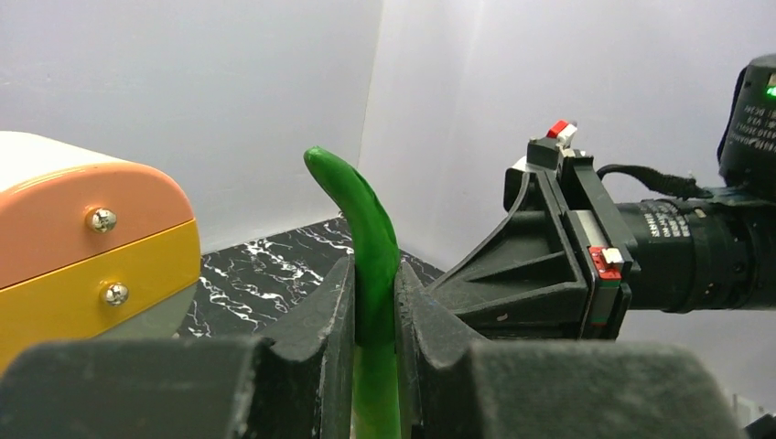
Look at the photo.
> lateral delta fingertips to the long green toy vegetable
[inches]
0.4 inches left
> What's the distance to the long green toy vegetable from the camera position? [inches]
4.6 inches
